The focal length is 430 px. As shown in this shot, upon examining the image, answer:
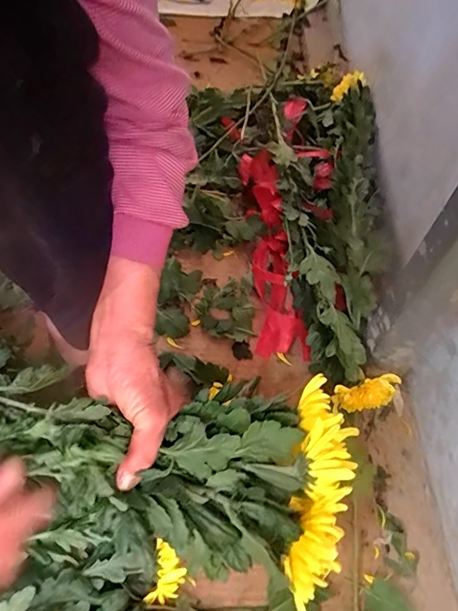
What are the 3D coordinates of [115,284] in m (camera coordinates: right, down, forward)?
(-0.092, -0.017, 0.351)

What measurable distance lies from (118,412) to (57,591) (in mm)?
187

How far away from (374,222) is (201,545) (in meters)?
0.448

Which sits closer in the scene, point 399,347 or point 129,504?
point 129,504

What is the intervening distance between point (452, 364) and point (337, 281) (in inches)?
6.27

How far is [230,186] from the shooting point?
66.5 cm

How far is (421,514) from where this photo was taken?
1.546 feet

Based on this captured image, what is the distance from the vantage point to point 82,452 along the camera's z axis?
1.047ft

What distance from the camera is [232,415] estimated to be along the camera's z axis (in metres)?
0.338

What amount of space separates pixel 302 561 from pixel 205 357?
11.27 inches

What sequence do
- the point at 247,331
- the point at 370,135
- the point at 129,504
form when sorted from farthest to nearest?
1. the point at 370,135
2. the point at 247,331
3. the point at 129,504

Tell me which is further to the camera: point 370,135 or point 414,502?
point 370,135

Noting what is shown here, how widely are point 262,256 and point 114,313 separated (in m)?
0.322

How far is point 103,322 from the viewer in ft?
1.164

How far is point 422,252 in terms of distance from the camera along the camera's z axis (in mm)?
386

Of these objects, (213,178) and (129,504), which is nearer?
(129,504)

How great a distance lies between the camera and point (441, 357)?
1.532ft

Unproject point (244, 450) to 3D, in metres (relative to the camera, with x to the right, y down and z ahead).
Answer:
(0.012, 0.108, 0.324)

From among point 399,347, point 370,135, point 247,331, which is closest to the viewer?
point 399,347

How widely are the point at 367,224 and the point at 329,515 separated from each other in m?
0.387

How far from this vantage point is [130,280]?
1.153 feet

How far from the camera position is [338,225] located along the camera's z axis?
59.9 cm

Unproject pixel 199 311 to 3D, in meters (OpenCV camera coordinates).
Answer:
(-0.039, 0.008, 0.575)
